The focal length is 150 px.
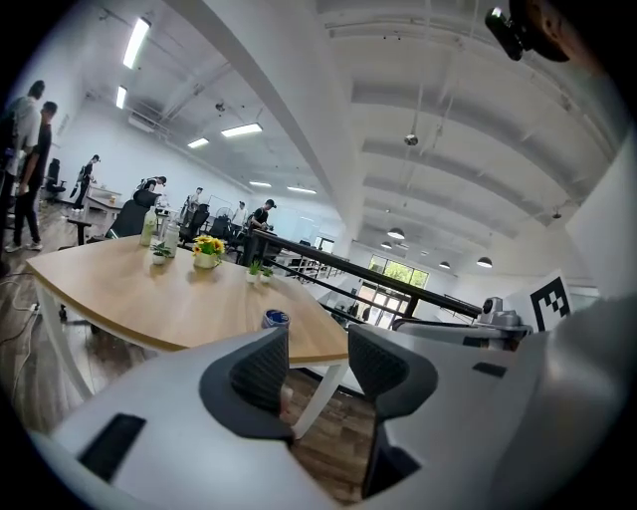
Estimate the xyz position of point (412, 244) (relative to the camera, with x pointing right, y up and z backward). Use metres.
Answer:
(3.913, 0.474, -5.781)

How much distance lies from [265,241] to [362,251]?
515.0 centimetres

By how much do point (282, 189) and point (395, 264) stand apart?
5583 millimetres

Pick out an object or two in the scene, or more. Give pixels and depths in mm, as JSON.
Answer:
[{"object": "white table leg", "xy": [320, 388], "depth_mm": 507}]

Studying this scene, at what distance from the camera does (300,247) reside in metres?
1.271

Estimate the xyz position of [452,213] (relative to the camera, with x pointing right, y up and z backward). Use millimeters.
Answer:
(4185, 1334, -3768)

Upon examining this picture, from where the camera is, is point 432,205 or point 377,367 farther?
point 432,205

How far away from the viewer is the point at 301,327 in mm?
513

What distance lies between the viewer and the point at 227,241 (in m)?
4.099

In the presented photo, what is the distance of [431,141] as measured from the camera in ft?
6.846

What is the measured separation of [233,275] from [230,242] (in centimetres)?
403.6

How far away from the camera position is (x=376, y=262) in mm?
5863

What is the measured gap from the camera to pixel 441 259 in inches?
212.20

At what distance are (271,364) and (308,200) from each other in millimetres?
6176

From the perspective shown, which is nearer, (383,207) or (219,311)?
(219,311)

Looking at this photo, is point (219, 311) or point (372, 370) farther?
point (219, 311)

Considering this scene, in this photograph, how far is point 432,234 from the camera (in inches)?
200.96

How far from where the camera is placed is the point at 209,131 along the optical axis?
114.72 inches
